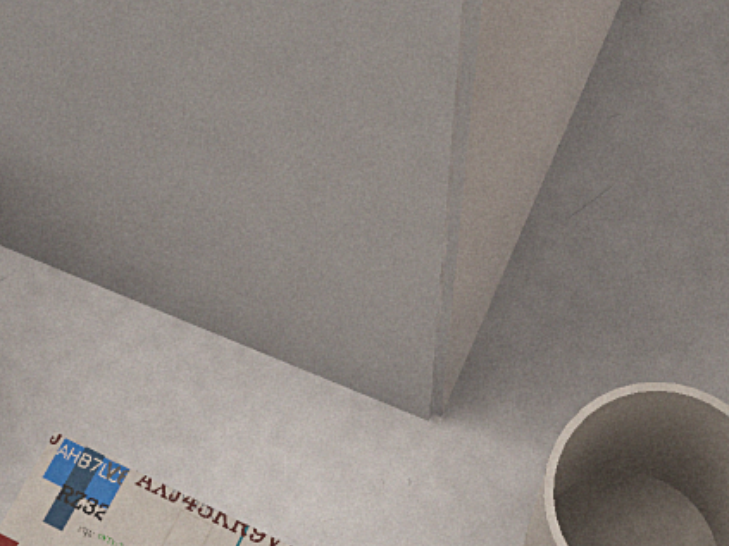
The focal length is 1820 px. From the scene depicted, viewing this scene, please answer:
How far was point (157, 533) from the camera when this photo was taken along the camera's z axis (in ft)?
2.281

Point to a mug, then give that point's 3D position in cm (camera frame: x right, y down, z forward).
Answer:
(652, 534), at (10.9, 9.9, 68.9)

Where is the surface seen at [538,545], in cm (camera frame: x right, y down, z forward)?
(5.9, 9.2, 62.3)

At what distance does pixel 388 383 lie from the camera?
0.688 m

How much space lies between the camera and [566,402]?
28.06 inches

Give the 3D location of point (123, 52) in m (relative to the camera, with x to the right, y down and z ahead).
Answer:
(-0.068, -0.062, 0.514)

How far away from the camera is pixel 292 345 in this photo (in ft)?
2.283

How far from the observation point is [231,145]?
0.542 metres

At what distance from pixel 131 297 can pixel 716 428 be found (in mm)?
242

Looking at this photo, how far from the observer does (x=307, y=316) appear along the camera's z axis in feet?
2.153

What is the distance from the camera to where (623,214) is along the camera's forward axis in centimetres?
74.2

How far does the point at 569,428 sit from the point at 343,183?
0.415ft

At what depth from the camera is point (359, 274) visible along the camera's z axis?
596mm
